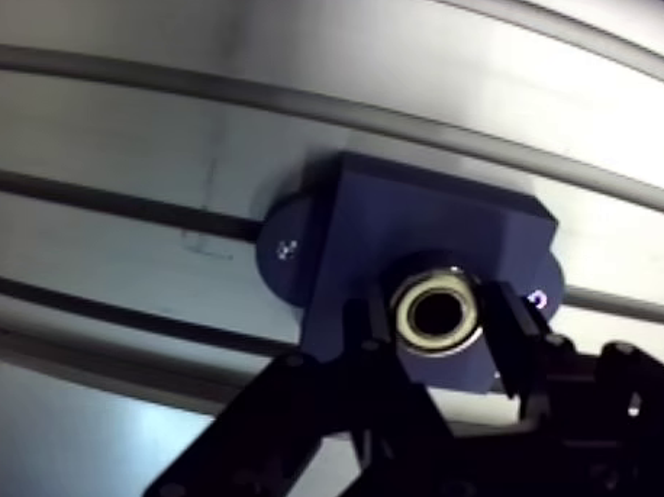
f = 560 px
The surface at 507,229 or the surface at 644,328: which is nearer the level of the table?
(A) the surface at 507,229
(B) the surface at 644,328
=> B
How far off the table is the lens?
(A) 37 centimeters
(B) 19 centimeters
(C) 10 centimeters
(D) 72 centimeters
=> B
